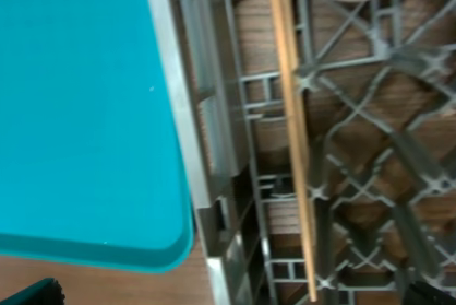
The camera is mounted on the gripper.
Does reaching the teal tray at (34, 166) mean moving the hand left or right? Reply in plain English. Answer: The teal tray at (34, 166) lies to the gripper's left.
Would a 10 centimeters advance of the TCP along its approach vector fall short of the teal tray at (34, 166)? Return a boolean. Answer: True
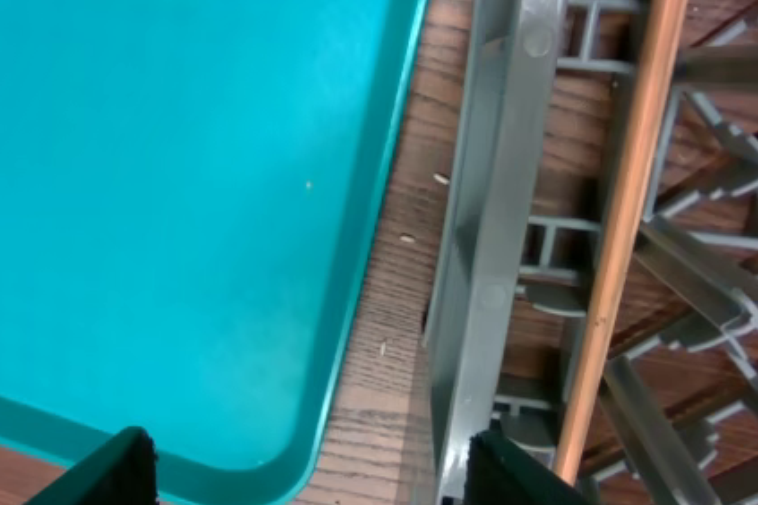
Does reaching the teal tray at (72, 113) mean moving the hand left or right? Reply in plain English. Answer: The teal tray at (72, 113) lies to the gripper's left.
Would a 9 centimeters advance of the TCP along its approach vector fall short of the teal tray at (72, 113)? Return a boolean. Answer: True
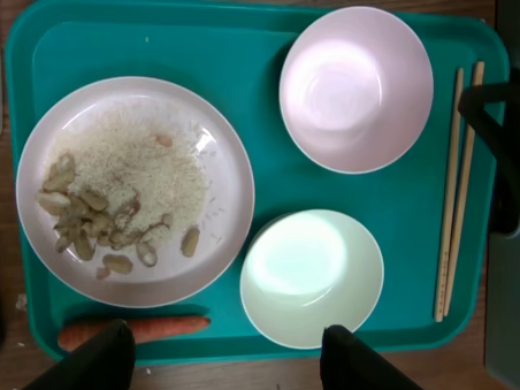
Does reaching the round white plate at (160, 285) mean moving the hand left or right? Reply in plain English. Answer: The round white plate at (160, 285) lies to the gripper's left.
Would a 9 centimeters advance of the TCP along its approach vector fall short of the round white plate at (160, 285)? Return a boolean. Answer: True
